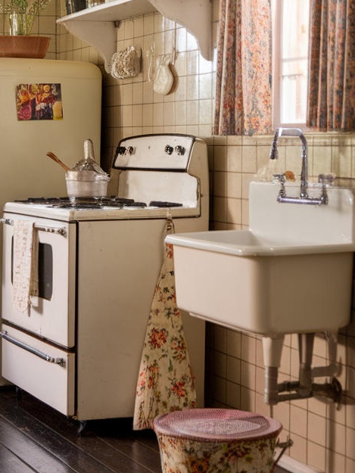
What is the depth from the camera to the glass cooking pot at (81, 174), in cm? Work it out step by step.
Edge pixels: (47, 154), (106, 195)
Physical size across the line of sight ≈ 31.6 cm
Size in pixels = √((106 − 47)² + (195 − 154)²) = 72 px
Focal length ≈ 990 px
Depth = focal length × physical size / size in pixels = 990 × 31.6 / 72 = 434.5 cm
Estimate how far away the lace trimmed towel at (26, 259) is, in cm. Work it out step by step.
Edge pixels: (25, 219), (24, 312)
Physical size across the line of sight ≈ 39.0 cm
Size in pixels = √((25 − 24)² + (312 − 219)²) = 93 px
Depth = focal length × physical size / size in pixels = 990 × 39.0 / 93 = 415.2 cm
